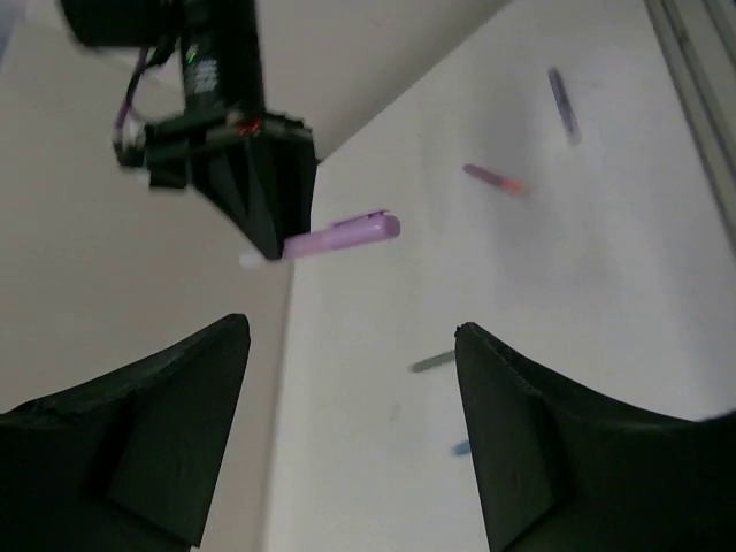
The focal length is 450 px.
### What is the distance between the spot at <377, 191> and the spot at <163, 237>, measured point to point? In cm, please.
Looks like 37.5 cm.

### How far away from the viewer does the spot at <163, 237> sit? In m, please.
The camera is 0.772 m from the spot at <163, 237>.

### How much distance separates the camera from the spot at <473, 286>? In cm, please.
Depth: 53.8 cm.

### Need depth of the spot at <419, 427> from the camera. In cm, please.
53.7 cm or so.

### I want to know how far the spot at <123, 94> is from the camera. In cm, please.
Somewhere near 79.7 cm.

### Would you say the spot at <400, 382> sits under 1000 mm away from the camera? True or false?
True.

